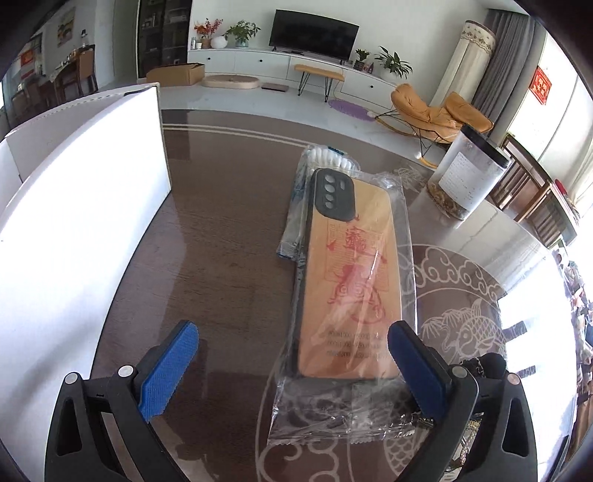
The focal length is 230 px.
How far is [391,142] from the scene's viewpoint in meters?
1.592

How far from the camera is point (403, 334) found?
0.299 feet

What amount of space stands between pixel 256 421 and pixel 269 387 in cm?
2.2

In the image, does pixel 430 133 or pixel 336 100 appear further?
pixel 336 100

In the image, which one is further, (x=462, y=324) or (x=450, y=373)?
(x=462, y=324)

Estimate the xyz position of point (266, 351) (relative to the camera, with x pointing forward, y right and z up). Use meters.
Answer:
(0.129, -0.015, -0.057)

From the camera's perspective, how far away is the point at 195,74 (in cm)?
165.6

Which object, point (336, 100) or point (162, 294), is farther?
point (336, 100)

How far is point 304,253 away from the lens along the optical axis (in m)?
0.153

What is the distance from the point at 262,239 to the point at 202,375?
0.350 feet

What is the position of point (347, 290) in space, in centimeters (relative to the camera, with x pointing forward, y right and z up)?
(13.9, 3.5, -2.1)

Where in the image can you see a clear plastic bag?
(334, 412)

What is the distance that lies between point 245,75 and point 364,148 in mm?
2484

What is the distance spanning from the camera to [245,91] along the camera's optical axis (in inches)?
68.10

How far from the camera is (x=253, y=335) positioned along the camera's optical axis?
0.436ft

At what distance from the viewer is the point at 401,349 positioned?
0.090m

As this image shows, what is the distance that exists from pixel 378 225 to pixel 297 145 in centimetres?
16.3

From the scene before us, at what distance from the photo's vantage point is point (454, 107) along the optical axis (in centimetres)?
135.0
